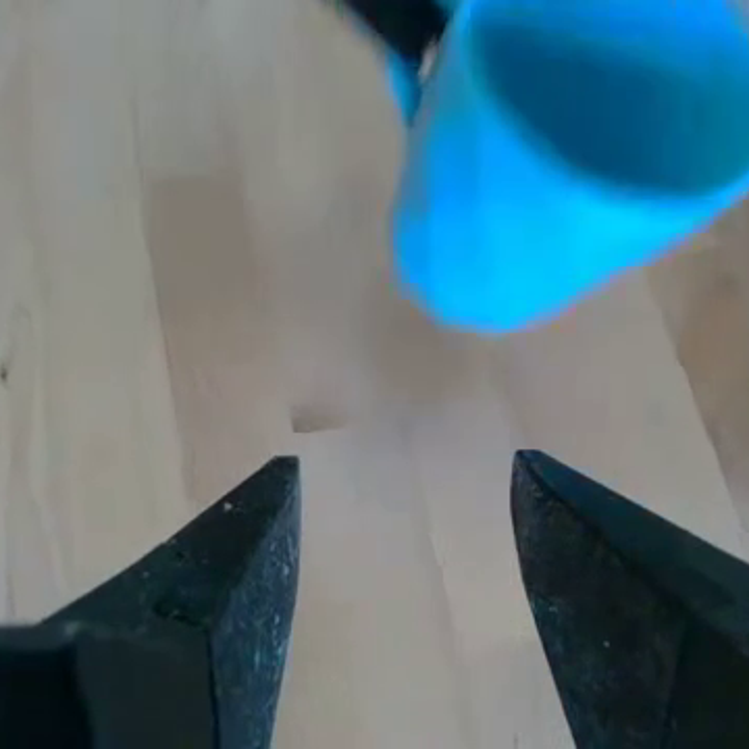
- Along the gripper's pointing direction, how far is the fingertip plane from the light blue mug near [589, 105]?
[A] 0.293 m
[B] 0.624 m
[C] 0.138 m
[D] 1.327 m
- C
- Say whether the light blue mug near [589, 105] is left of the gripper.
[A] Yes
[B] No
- B
